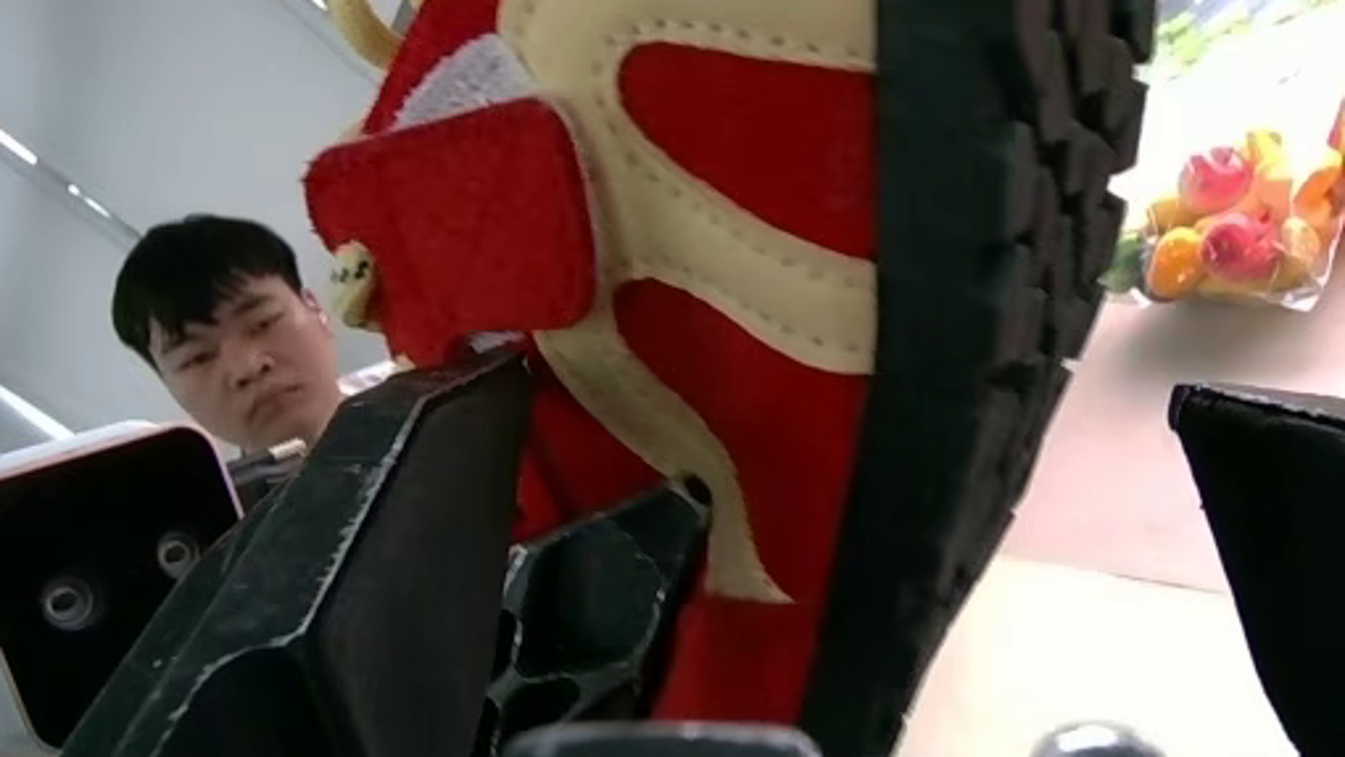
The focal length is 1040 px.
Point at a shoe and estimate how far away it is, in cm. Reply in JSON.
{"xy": [758, 114], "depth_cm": 9.3}
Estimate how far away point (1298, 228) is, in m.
0.467
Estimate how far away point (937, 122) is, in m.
0.086
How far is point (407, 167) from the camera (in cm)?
10.9
